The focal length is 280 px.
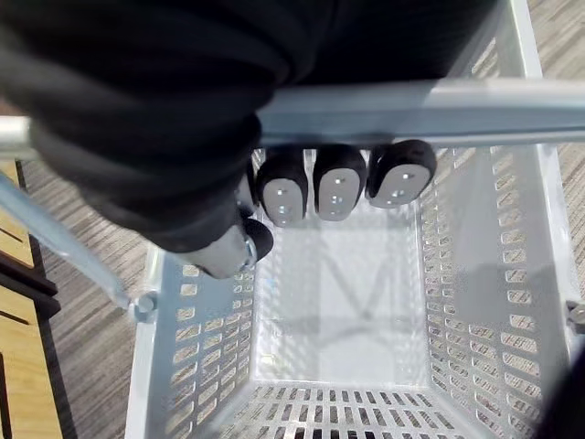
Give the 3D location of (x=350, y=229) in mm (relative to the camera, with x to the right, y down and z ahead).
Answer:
(83, -2, 353)

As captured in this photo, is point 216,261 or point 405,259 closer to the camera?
point 216,261

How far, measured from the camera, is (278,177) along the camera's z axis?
0.09 meters

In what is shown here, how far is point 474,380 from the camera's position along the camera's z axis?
8.96 inches

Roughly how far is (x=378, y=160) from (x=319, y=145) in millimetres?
21

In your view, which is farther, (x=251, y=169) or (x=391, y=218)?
(x=391, y=218)

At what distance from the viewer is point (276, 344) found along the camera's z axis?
31.9cm

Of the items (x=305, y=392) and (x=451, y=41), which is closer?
(x=451, y=41)

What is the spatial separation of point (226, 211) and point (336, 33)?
0.05 meters

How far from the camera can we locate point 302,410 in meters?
0.26

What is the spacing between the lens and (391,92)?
74 mm

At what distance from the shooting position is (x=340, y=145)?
0.286ft

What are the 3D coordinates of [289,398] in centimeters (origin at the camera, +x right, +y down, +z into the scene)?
(0.4, 16.6, 27.4)

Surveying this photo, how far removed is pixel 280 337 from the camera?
0.32 metres

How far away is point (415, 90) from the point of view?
7.3 centimetres

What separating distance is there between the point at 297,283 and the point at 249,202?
0.25 m
